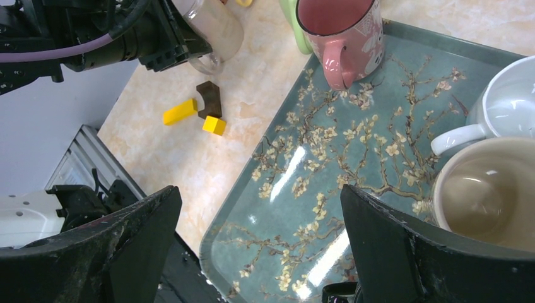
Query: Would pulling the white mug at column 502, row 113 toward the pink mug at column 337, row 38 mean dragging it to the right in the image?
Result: no
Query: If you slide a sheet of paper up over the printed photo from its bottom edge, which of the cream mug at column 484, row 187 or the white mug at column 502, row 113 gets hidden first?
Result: the cream mug
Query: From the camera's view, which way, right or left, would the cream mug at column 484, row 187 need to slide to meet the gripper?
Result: left
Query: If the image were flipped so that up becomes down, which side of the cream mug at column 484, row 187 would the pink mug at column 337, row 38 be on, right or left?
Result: left
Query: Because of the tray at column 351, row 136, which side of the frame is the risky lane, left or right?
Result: right
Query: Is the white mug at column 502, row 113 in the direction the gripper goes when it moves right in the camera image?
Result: yes
